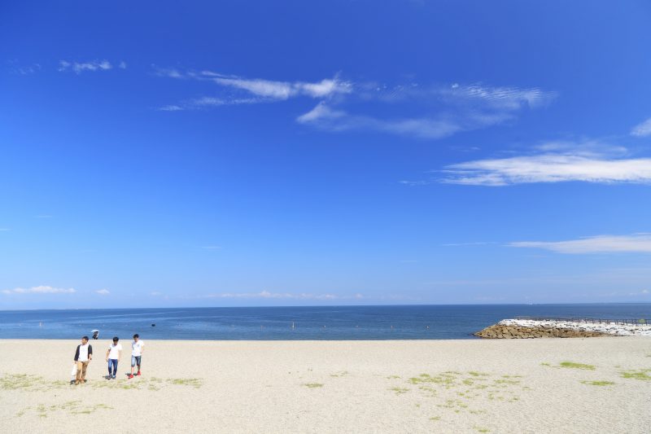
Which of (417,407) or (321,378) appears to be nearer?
(417,407)

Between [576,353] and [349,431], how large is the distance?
77.0 ft

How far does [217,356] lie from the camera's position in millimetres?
28375

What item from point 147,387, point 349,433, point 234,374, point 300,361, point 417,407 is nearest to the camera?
point 349,433

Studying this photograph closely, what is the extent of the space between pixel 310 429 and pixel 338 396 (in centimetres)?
430

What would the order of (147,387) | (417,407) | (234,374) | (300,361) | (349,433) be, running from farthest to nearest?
(300,361), (234,374), (147,387), (417,407), (349,433)

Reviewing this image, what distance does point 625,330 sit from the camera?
55.9 m

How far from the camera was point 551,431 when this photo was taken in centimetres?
1087

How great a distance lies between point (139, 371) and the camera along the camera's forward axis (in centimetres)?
1922

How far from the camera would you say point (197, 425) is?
1168 cm

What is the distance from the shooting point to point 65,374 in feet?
65.1

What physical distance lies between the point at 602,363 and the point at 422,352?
11.1 metres

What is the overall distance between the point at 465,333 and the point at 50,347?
6173 cm

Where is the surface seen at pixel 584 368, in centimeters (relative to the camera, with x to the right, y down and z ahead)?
(1384, 808, 2106)

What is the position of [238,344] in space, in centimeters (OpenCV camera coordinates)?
(-844, 1236, 3841)

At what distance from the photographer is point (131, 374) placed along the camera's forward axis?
18.9 m

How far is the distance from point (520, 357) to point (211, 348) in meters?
23.7

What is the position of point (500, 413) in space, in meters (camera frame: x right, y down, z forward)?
(5.64, 6.30, 12.68)

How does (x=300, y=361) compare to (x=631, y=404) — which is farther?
(x=300, y=361)

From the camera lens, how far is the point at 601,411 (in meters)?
12.7

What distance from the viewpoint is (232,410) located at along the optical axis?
43.7 ft

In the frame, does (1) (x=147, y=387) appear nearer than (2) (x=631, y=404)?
No

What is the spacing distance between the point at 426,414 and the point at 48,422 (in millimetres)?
11536
